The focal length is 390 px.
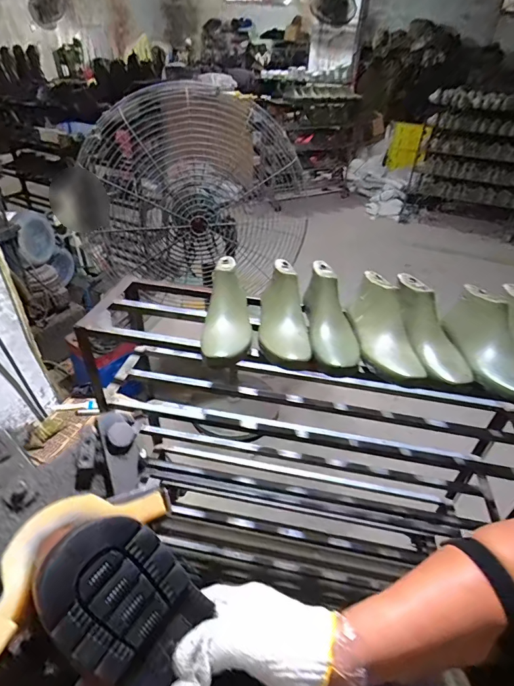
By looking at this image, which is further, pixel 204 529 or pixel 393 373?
pixel 204 529

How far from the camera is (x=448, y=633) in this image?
1.074 feet

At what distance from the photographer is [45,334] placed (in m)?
1.988

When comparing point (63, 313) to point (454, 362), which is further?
point (63, 313)

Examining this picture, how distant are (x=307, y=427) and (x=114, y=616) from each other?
36.15 inches

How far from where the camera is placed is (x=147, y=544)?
30.7 centimetres

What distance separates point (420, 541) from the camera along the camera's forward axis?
1.379 metres

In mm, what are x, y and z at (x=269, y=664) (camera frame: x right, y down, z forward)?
(9, 239, 289)

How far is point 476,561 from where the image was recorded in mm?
361

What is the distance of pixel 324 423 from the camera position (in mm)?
1121

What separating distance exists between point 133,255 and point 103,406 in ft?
5.144

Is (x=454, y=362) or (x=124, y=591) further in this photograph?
(x=454, y=362)

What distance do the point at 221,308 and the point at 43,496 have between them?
1.366 ft

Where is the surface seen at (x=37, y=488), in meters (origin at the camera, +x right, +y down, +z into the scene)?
(-0.228, 0.151, 0.403)

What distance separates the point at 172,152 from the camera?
4.328ft

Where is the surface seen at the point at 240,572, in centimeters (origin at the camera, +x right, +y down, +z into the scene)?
(-5.7, 78.5, 132.8)

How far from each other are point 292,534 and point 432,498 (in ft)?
1.542

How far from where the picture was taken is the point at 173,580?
0.314 m

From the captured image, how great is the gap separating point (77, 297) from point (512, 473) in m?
2.068

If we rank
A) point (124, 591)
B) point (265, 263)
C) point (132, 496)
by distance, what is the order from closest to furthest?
point (124, 591), point (132, 496), point (265, 263)

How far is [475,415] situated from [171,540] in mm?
1000

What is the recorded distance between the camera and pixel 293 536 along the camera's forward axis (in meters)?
1.133

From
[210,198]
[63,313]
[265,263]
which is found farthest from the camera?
[63,313]
